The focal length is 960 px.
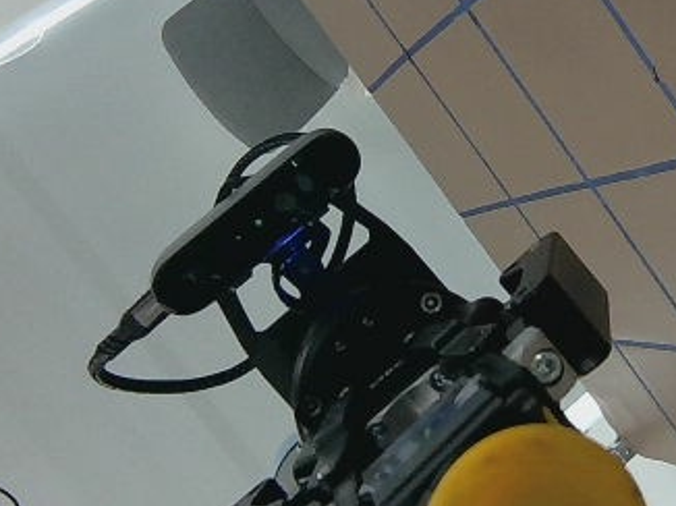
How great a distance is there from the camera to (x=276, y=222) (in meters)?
0.354

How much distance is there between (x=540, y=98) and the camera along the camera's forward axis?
1.009 meters

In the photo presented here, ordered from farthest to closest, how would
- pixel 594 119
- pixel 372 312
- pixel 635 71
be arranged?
pixel 594 119 > pixel 635 71 > pixel 372 312

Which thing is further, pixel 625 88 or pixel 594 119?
pixel 594 119

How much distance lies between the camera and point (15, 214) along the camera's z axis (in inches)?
94.84

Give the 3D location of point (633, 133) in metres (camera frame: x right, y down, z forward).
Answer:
(0.281, -0.114, 0.891)

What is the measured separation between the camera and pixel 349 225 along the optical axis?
362mm

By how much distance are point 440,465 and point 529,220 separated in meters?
1.065

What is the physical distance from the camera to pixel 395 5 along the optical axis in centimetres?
117.4

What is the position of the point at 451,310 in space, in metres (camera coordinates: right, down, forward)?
(0.039, 0.020, 0.336)

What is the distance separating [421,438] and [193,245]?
14.6 cm

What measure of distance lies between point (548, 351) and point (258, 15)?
2.135 m

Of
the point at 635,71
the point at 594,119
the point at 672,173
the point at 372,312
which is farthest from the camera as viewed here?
the point at 594,119

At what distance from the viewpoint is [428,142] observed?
1390 mm

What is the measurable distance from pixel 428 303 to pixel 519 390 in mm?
116

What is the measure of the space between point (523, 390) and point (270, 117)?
2.069 m

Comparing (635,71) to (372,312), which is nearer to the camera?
(372,312)

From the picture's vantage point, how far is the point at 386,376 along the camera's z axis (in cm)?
31.1

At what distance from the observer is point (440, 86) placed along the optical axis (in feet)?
4.004

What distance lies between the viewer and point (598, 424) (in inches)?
64.68

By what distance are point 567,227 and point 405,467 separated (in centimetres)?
98.1

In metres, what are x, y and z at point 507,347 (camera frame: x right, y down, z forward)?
(0.045, 0.026, 0.258)
